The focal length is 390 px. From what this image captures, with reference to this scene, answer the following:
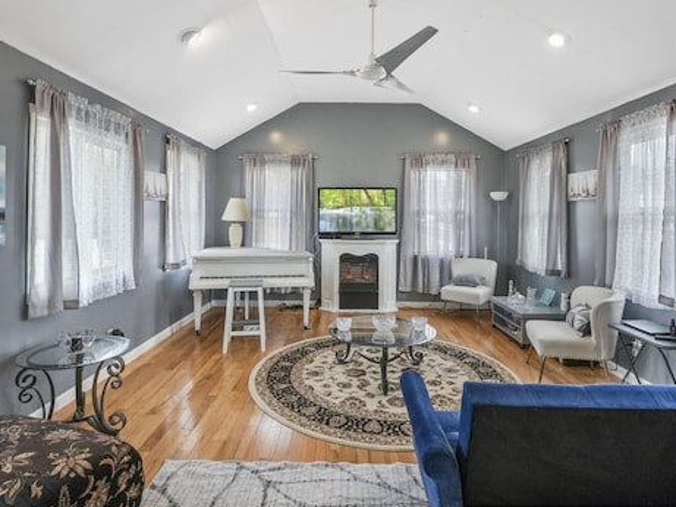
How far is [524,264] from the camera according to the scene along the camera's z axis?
5568 millimetres

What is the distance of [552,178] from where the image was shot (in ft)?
15.5

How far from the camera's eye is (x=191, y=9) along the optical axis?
2910mm

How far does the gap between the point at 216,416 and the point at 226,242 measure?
3.90 m

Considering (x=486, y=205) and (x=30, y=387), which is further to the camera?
(x=486, y=205)

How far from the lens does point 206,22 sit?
124 inches

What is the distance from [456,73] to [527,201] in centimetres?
207

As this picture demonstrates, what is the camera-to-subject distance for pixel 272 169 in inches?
246

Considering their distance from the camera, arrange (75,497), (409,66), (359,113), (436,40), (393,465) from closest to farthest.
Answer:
(75,497)
(393,465)
(436,40)
(409,66)
(359,113)

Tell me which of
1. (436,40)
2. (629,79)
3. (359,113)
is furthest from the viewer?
(359,113)

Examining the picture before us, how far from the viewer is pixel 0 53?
2412 mm

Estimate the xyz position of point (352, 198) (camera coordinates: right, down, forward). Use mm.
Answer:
(239, -885, 6221)

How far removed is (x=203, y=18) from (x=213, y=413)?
306 cm

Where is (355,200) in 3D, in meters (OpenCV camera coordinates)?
(0.29, -0.86, 6.22)

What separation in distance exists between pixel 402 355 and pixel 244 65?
3.50 metres

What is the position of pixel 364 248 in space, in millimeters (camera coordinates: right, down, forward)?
(411, -90, 6027)

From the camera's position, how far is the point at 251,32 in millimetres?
3604

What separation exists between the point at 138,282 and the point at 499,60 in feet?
13.9

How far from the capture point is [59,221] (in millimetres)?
2802

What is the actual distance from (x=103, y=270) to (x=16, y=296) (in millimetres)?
823

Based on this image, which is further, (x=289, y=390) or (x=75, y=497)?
(x=289, y=390)

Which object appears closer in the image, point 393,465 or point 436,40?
point 393,465

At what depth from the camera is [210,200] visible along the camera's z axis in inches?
246
